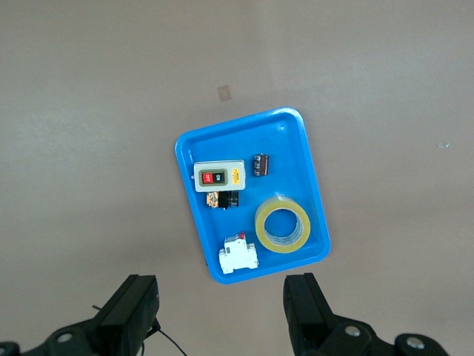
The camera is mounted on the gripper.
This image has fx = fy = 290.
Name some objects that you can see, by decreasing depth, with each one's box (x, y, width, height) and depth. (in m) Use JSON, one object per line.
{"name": "blue plastic tray", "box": [175, 108, 155, 176], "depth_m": 0.602}
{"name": "white circuit breaker", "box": [218, 232, 40, 42], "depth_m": 0.596}
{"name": "clear tape roll", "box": [255, 196, 55, 58], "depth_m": 0.589}
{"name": "black cylindrical capacitor", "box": [253, 154, 16, 23], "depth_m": 0.581}
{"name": "white circuit breaker", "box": [193, 160, 53, 32], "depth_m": 0.556}

